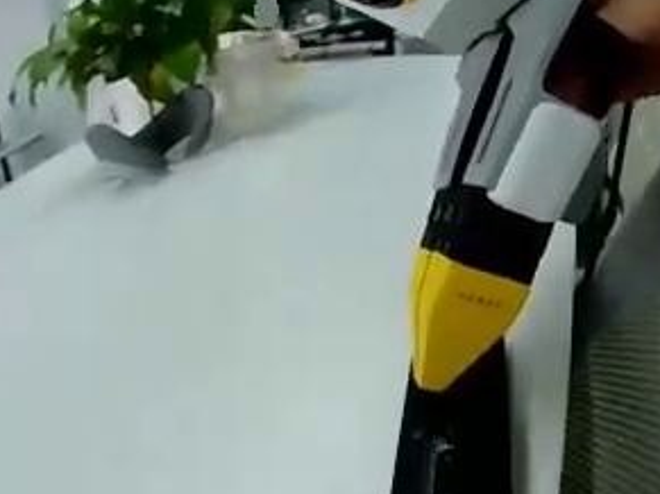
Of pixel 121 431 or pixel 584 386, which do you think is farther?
pixel 121 431

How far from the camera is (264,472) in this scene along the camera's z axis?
162 millimetres

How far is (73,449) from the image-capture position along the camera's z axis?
0.622 feet

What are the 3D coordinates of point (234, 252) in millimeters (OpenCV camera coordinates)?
(-65, 2, 326)

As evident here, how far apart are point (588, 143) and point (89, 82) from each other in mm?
720

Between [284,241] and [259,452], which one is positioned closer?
[259,452]

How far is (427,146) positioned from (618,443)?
0.381m

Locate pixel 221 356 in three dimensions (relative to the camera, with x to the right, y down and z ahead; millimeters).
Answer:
(-55, 51, 228)

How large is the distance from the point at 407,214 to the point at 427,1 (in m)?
0.202

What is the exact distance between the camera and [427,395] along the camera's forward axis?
152mm

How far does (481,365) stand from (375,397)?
0.048m

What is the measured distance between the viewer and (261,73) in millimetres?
630

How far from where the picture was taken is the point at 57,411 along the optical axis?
21.6 cm

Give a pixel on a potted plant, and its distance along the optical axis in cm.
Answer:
(155,35), 57.2 cm

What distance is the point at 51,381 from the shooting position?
0.787ft

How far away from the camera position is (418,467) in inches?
5.02

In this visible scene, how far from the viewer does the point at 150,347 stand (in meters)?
0.247

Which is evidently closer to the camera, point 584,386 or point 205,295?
point 584,386

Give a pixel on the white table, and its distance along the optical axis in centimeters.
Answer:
(87, 440), 19.3 centimeters
